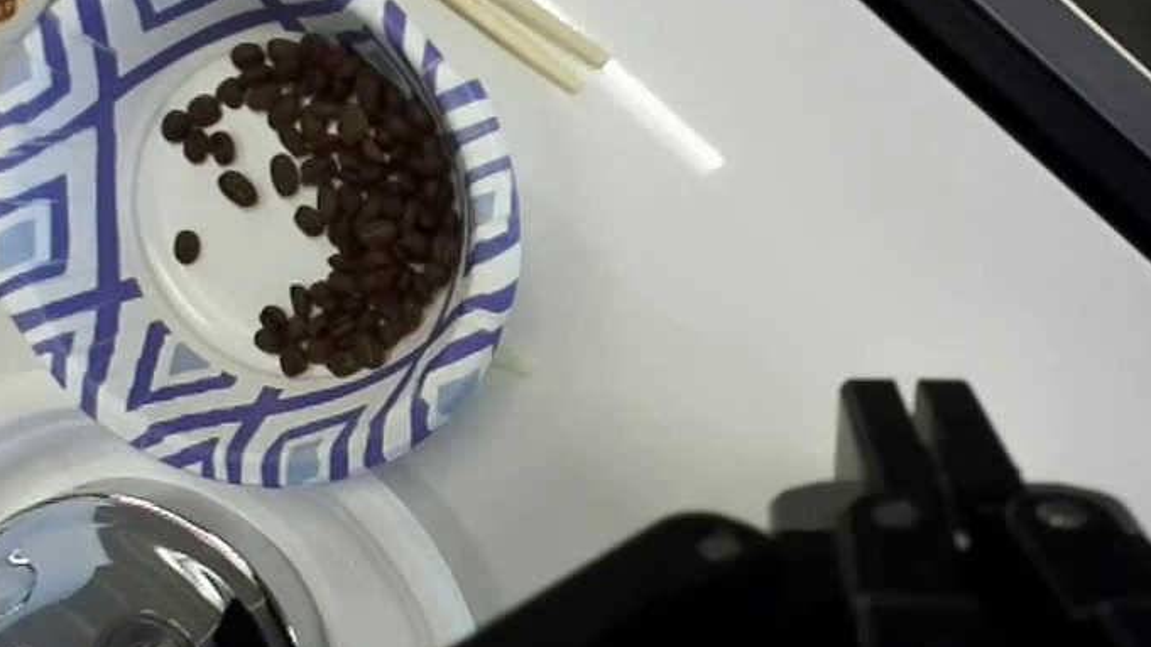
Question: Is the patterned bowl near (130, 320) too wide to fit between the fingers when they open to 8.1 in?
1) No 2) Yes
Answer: 1) No

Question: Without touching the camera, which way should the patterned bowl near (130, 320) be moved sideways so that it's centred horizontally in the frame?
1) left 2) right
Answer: 2) right

